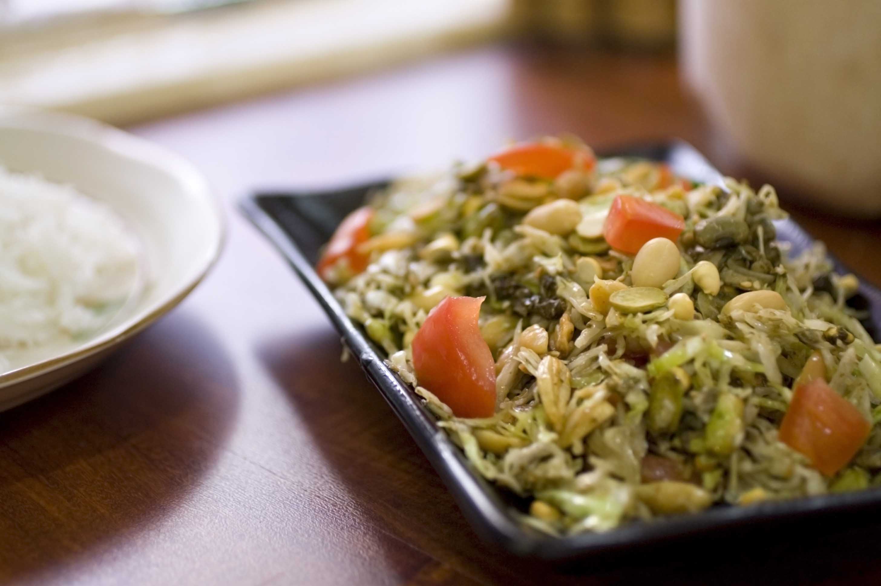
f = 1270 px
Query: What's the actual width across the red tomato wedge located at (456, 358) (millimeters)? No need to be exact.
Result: approximately 19 mm
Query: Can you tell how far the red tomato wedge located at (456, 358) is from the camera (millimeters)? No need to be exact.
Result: approximately 306 mm
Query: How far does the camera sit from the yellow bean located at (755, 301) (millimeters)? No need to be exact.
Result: approximately 306 mm
